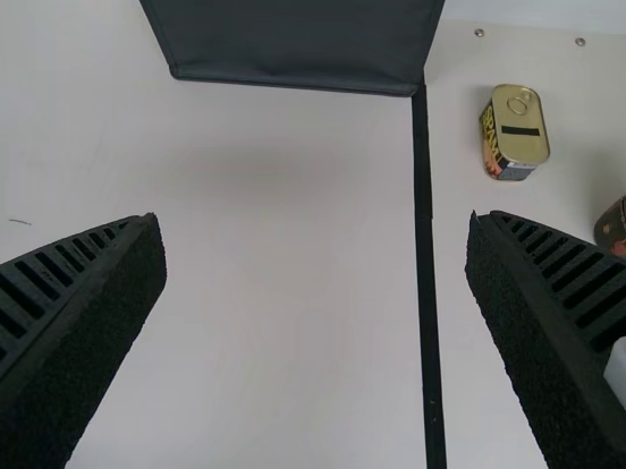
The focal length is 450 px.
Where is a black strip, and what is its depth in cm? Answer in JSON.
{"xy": [421, 145], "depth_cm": 51.2}
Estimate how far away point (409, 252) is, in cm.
45.7
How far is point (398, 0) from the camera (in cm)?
42.0
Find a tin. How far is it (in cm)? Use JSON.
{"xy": [512, 120], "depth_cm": 48.1}
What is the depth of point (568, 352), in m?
0.069
